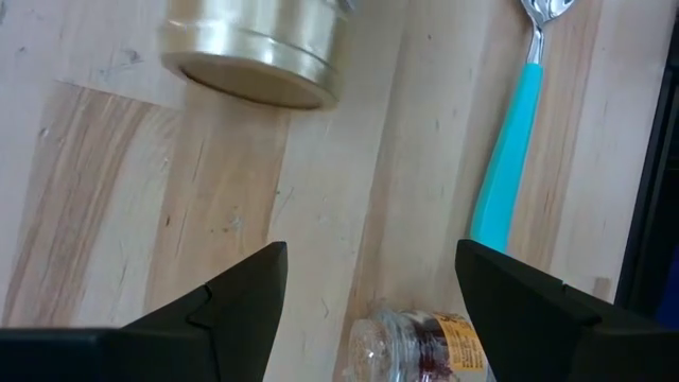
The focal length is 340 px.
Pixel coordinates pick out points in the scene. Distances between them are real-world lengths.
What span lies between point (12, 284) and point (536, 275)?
0.170 metres

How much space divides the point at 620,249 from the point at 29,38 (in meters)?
0.320

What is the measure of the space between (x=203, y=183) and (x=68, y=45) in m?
0.067

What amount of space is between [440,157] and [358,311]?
0.087m

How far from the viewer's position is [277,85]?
126 millimetres

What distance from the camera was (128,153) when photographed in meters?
0.131

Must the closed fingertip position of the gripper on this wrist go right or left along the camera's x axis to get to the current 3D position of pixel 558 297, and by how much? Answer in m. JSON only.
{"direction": "right", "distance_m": 0.033}

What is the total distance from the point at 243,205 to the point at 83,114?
6.7cm

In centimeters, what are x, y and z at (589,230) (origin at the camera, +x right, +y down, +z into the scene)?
(15.3, 2.3, 21.1)

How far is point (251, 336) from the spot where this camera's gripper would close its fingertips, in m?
0.047

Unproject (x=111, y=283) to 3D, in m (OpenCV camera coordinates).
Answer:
(-0.090, 0.035, 0.133)

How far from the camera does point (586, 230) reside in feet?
0.690

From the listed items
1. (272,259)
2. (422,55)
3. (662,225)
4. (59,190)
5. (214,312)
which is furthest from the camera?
(662,225)

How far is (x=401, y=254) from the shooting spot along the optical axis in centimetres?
17.1

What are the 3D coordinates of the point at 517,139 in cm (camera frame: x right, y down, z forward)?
(8.8, -2.8, 17.3)

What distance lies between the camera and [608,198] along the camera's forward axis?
0.214 m

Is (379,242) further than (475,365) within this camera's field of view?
Yes

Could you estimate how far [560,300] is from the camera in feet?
0.218

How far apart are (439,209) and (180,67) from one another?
0.431ft

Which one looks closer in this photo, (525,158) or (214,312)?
(214,312)

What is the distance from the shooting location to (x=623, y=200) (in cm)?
21.8

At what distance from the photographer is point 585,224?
0.209 m

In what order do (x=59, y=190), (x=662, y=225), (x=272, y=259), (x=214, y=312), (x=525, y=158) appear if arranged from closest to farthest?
(x=214, y=312), (x=272, y=259), (x=59, y=190), (x=525, y=158), (x=662, y=225)

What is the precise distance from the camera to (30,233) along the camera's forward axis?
4.84 inches

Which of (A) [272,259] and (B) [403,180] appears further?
(B) [403,180]

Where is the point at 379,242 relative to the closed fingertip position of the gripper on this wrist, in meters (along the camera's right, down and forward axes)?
(0.008, 0.004, 0.057)

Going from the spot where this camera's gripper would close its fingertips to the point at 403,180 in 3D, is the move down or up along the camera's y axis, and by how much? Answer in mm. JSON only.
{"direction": "up", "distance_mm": 26}
